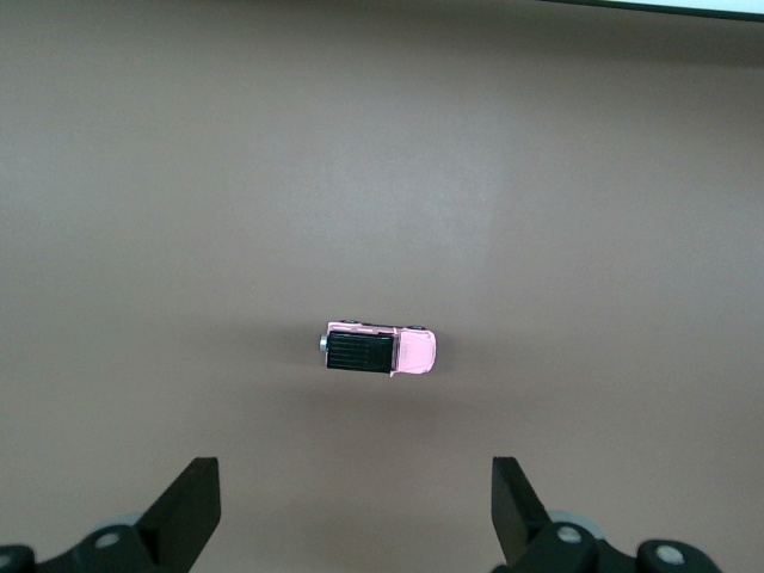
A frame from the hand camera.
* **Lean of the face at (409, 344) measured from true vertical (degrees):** 75°
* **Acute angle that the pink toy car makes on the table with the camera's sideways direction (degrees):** 5°
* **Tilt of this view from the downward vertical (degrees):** 4°
